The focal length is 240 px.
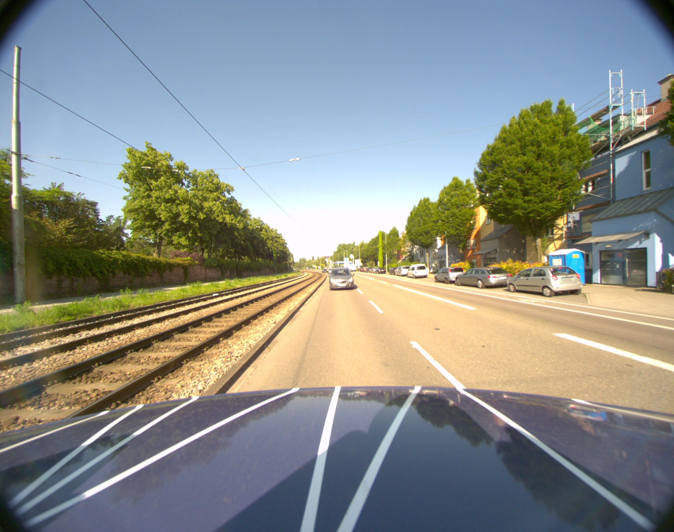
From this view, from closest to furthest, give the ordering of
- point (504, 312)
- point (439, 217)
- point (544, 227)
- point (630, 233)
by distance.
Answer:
point (504, 312) < point (630, 233) < point (544, 227) < point (439, 217)

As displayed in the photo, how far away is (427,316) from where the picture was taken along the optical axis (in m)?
7.55

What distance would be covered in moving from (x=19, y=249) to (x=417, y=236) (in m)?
39.5

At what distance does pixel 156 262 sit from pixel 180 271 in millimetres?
3562

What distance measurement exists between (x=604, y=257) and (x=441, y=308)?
13517 millimetres

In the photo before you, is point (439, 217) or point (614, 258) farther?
point (439, 217)

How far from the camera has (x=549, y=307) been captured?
375 inches

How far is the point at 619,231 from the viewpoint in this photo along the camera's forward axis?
1314 cm

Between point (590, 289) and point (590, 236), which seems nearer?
point (590, 289)

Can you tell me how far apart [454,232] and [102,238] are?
123 feet

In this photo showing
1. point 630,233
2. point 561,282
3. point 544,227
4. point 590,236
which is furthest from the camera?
point 544,227

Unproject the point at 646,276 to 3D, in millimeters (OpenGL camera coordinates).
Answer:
(15556, -402, -11959)

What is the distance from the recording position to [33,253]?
37.8ft

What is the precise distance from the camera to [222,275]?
106 feet

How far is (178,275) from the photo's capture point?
22.8 m

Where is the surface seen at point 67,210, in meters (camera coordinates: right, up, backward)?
(-26.02, 5.60, -22.71)

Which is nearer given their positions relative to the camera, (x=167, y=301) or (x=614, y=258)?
(x=167, y=301)

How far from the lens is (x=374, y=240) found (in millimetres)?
69846

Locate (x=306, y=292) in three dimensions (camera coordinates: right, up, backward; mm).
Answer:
(-2246, -1669, -16696)

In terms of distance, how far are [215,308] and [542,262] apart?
75.8 ft

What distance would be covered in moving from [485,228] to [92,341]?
34.4 metres

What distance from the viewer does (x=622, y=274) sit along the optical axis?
13032 mm

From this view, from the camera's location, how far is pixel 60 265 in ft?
40.9
